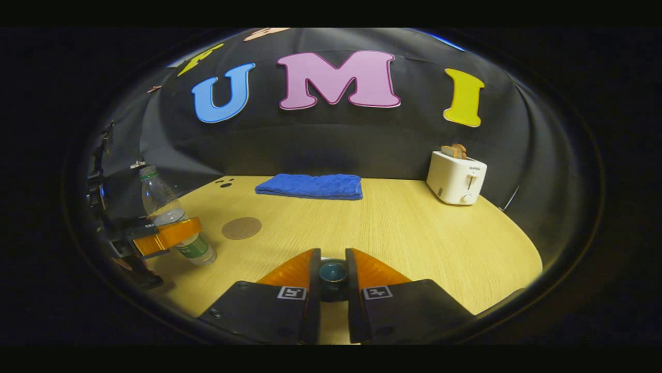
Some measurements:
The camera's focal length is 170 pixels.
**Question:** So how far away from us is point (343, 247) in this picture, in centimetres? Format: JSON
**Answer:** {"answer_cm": 29.6}

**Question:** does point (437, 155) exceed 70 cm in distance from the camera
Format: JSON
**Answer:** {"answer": false}

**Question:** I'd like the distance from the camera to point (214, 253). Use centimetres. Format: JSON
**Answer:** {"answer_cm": 24.5}

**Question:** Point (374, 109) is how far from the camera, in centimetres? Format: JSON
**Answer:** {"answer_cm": 47.4}

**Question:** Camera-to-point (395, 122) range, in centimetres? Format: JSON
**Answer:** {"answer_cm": 49.1}

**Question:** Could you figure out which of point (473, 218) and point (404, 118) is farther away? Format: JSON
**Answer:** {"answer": "point (404, 118)"}

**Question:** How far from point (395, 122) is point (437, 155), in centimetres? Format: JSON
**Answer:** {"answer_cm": 20.1}

